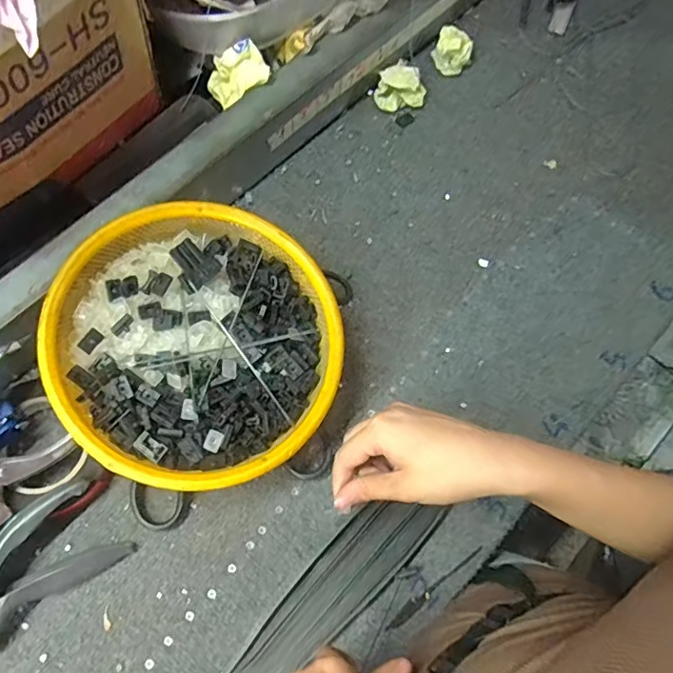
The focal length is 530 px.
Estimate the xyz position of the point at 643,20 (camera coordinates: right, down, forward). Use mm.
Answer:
(400, -415, 770)

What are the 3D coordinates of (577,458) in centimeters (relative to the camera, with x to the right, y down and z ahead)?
(16.2, 8.4, 37.5)

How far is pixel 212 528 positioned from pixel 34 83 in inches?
15.28

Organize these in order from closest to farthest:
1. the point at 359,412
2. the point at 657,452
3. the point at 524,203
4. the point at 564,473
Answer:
the point at 564,473
the point at 359,412
the point at 524,203
the point at 657,452

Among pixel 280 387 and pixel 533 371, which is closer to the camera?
pixel 280 387

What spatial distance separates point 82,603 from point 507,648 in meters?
0.328

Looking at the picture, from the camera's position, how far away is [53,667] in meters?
0.391

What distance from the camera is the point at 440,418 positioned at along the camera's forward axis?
14.91 inches

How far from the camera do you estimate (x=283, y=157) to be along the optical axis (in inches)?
23.78

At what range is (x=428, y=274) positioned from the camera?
0.578 metres

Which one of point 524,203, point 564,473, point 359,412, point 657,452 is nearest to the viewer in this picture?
point 564,473

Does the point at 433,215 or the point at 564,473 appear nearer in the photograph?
the point at 564,473

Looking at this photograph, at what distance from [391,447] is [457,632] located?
0.514 feet

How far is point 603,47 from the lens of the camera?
29.47 inches

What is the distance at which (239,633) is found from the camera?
41.6 cm

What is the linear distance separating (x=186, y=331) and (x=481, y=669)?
0.326 m

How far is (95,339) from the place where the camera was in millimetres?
416

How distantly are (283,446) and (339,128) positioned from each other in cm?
40.6

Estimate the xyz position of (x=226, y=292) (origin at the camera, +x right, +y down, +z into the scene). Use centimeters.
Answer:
(-9.9, -3.8, 46.5)

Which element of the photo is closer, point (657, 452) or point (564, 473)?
point (564, 473)

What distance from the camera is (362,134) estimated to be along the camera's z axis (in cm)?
64.2

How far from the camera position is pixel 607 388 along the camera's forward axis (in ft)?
1.795

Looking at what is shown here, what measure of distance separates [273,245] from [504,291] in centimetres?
25.4
